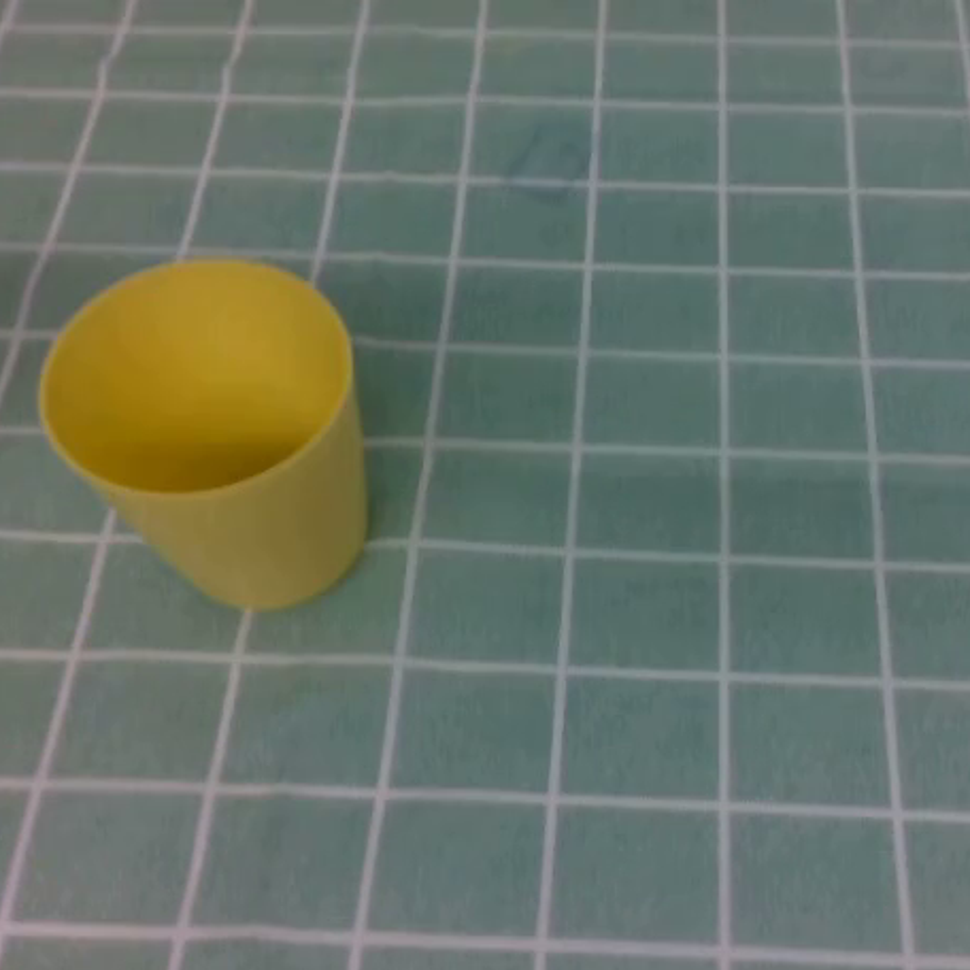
Let me know whether the yellow cup exceeds 14 cm in width.
Answer: No
I'd like the distance from the camera to the yellow cup.
Answer: 40.2 cm
